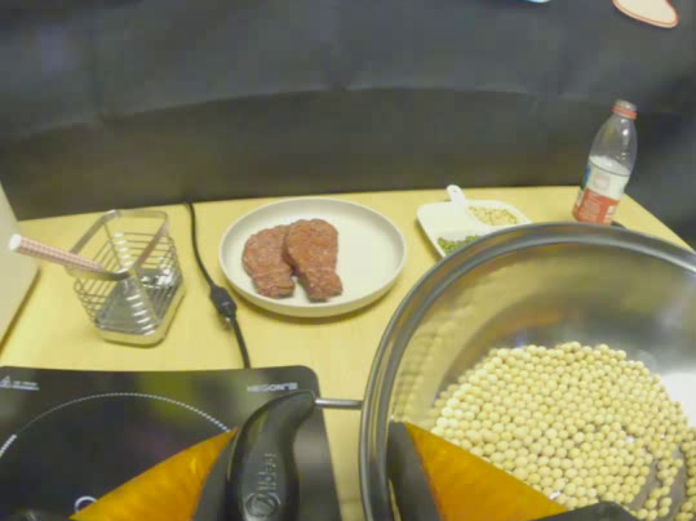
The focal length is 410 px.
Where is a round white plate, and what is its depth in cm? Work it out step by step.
Location: (362, 240)
Opposite edges: (218, 258), (404, 258)
Size in pixels = 404 - 218 = 186 px
Actual size ≈ 22.3 cm
Depth = focal length * actual size / size in pixels = 410 * 22.3 / 186 = 49.2 cm
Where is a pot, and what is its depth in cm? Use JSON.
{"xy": [581, 388], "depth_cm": 18.6}
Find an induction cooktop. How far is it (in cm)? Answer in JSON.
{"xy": [91, 427], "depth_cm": 25.0}
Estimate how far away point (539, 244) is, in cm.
19.5
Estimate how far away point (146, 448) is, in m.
0.24
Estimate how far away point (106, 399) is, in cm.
27.5
